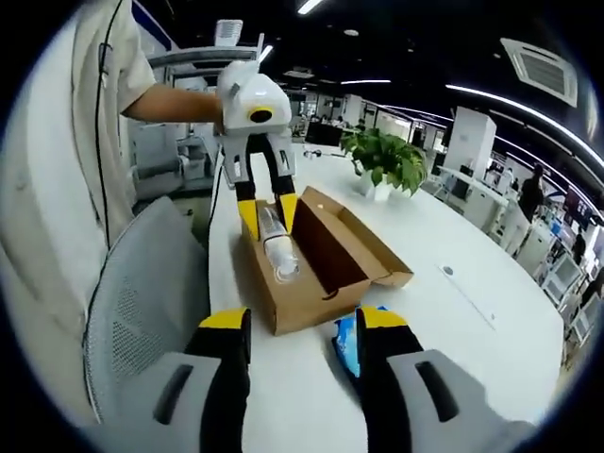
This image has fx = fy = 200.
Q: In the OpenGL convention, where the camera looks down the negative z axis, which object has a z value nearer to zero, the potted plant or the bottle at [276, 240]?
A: The bottle.
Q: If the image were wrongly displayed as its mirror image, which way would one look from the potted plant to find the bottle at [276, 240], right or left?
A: Right.
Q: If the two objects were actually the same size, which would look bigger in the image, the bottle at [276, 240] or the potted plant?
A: The bottle.
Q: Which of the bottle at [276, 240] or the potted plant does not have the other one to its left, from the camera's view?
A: The bottle.
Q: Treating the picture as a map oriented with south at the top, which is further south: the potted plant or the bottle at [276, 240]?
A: The potted plant.
